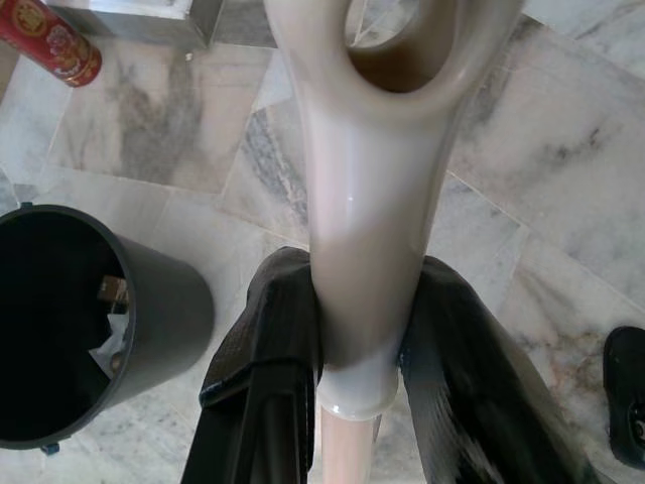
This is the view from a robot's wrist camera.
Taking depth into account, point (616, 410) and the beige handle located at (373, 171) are 0.74 m apart.
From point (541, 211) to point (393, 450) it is 0.46 m.
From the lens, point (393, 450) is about 0.66 m away.
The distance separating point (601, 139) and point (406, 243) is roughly 0.78 m.
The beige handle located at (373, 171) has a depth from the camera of 0.06 m.
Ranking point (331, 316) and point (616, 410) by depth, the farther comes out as point (616, 410).
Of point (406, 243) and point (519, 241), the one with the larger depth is point (519, 241).
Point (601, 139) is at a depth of 0.69 m.
